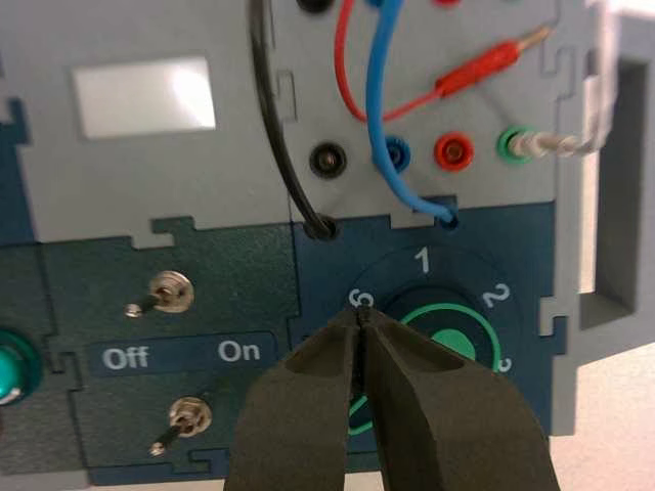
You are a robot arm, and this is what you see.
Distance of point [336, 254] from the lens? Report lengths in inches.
6.6 in
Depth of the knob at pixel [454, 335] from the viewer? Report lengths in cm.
15.2 cm
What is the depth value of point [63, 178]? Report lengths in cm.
16.4 cm
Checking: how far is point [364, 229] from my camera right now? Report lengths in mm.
165 mm
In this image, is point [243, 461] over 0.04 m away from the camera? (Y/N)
Y
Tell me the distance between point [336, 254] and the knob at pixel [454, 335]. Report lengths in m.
0.052 m
